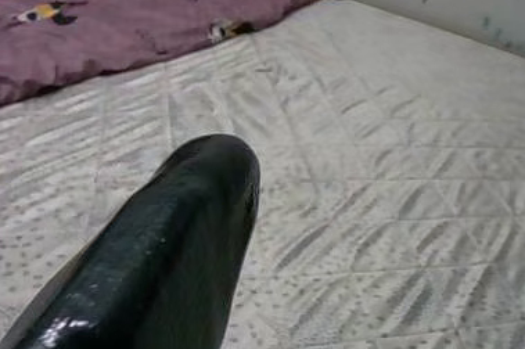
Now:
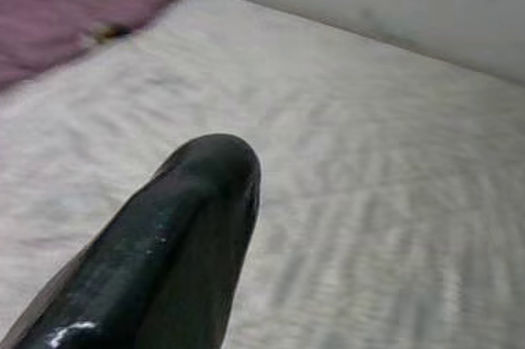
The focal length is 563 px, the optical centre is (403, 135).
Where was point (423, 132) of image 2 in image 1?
[506, 135]
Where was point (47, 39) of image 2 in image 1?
[182, 30]
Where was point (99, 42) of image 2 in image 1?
[227, 36]
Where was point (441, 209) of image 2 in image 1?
[491, 208]
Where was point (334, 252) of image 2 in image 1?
[358, 230]
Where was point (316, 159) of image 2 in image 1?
[378, 147]
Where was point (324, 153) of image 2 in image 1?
[390, 142]
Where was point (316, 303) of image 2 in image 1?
[319, 271]
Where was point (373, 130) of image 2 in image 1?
[451, 128]
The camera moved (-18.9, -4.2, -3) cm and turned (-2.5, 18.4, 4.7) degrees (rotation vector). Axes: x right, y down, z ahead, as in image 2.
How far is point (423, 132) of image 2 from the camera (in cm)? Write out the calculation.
In image 1: (506, 135)
Lens distortion: small
With the camera's turn undone = (506, 135) rotated by (2.5, -18.4, -4.7) degrees = (322, 109)
Shift in x = 322 - 423 = -101 px
Pixels from centre = 322 - 403 = -81 px
Depth = (focal length · move right - pixels from centre · move ahead) / shift = (563 · (-18.9) - (-81) · (-3)) / (-101) = (-10640.7 - 243) / (-101) = -10883.7 / (-101) = 107.8 cm
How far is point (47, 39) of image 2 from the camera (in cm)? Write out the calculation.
In image 1: (182, 30)
Lens distortion: small
With the camera's turn undone = (182, 30) rotated by (2.5, -18.4, -4.7) degrees = (-82, 10)
Shift in x = -82 - 47 = -129 px
Pixels from centre = -82 - 403 = -485 px
Depth = (focal length · move right - pixels from centre · move ahead) / shift = (563 · (-18.9) - (-485) · (-3)) / (-129) = (-10640.7 - 1455) / (-129) = -12095.7 / (-129) = 93.8 cm
